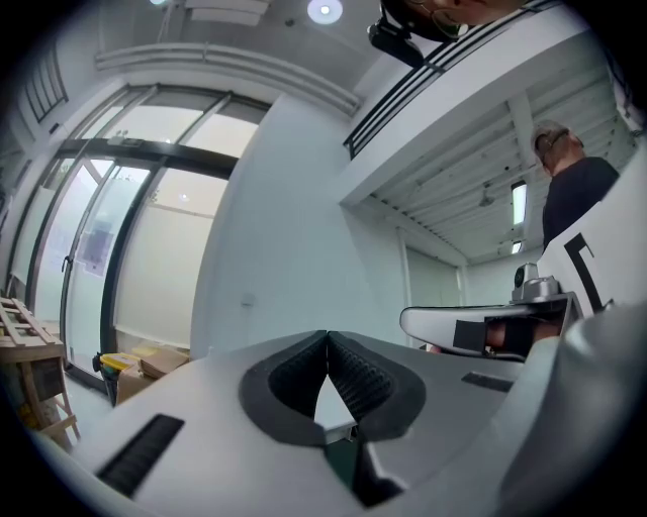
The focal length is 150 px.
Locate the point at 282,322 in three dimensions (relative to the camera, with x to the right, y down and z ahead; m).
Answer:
(-0.327, 0.501, 1.091)

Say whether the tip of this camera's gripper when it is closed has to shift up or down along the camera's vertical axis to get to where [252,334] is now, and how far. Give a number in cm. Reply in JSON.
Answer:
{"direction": "down", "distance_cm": 50.0}

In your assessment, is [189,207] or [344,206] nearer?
[189,207]

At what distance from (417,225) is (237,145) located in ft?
9.972

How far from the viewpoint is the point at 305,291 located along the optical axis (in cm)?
125.2

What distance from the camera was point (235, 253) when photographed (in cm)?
103.8

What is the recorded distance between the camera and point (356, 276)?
5.158ft

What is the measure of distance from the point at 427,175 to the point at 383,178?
0.649m

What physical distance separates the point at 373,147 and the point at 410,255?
2002mm

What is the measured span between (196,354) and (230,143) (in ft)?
7.492

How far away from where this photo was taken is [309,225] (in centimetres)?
143.0

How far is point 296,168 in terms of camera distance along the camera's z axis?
1.529 m

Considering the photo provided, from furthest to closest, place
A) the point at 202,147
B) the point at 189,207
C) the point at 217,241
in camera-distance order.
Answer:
1. the point at 202,147
2. the point at 189,207
3. the point at 217,241

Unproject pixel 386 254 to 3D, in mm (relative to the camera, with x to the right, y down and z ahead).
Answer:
(813, -31, 1941)

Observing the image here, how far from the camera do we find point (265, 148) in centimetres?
138.6

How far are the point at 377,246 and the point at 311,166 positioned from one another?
1.280m

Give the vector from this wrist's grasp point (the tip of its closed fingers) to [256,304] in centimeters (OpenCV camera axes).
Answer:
(-51.2, 29.2, 92.2)

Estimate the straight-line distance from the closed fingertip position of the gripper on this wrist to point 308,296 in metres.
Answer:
1.184

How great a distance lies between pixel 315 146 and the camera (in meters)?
1.792

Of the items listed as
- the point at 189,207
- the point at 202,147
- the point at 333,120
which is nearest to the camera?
the point at 189,207

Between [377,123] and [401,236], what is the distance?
1.666 meters

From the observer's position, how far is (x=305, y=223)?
55.72 inches

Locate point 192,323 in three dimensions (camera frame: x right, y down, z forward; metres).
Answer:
(-0.868, 0.435, 0.765)

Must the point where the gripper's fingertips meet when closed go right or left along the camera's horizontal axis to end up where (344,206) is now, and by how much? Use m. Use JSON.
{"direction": "right", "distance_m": 0.214}

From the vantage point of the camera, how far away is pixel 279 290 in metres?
1.144

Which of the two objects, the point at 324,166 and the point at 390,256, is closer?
the point at 324,166
